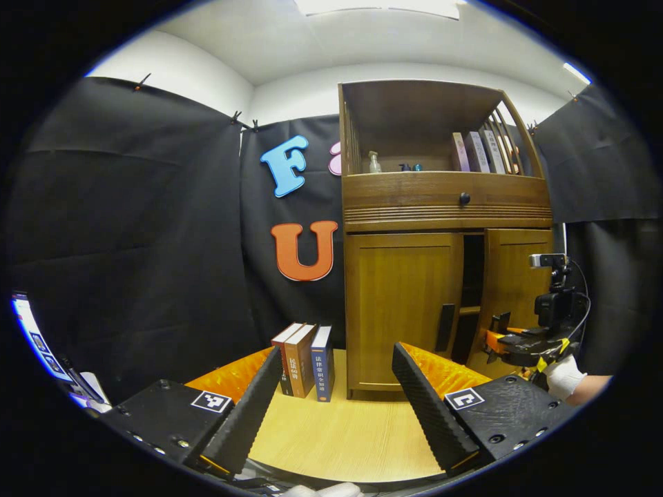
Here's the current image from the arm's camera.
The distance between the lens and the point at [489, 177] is 0.383 m.
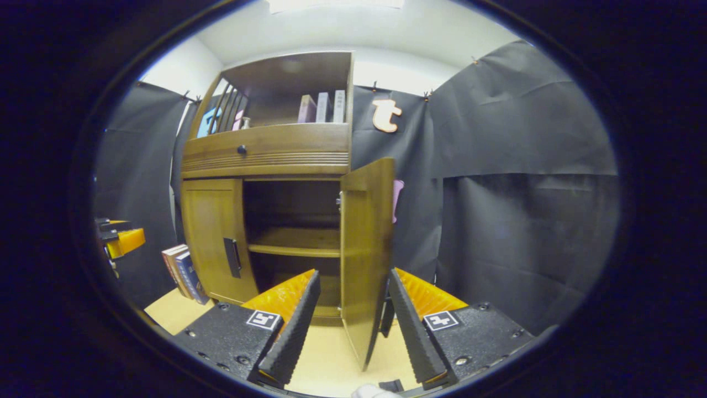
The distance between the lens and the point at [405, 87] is 1.019 m.
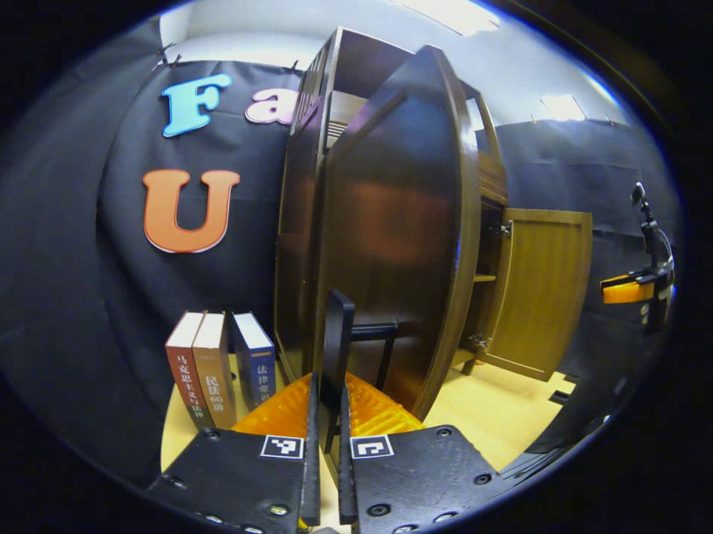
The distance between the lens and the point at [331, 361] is 0.114 m.
